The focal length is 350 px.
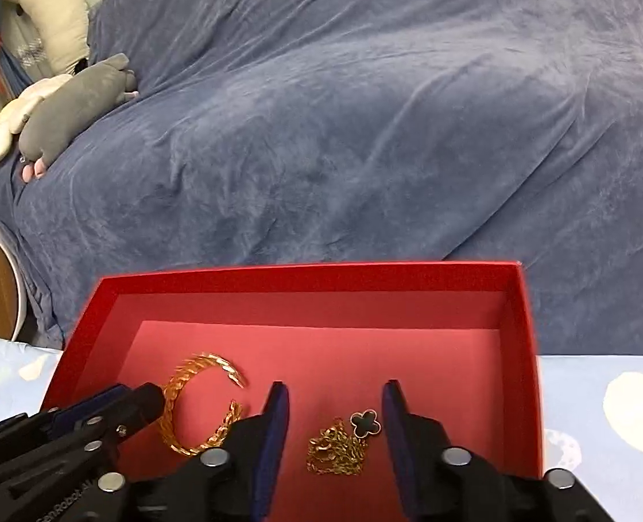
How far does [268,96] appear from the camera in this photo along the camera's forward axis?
53.2cm

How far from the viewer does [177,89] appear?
77.1 centimetres

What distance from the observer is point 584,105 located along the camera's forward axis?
38.5cm

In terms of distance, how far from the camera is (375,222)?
0.55 m

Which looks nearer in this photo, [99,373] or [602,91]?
[99,373]

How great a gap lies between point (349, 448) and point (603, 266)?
0.57 m

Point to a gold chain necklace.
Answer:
[339,451]

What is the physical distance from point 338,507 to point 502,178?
48.3cm

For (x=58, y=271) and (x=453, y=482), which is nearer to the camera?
(x=453, y=482)

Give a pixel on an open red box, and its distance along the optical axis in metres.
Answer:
(309,276), 0.171 metres

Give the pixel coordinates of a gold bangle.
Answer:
(205, 362)

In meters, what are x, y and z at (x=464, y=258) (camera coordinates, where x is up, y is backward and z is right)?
(0.008, -0.553, 0.235)

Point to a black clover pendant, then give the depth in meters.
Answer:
[366,422], 0.148 meters

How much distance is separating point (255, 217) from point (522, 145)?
17.44 inches

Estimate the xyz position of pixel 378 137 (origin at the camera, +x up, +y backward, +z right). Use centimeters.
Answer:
(18.1, -48.8, 8.0)

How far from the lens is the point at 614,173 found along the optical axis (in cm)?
39.8

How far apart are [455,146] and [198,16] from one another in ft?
2.86

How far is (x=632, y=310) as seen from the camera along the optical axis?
0.47 m

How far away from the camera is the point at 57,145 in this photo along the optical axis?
747 mm

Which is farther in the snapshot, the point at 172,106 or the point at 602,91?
the point at 172,106

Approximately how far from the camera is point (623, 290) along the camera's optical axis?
0.46 metres
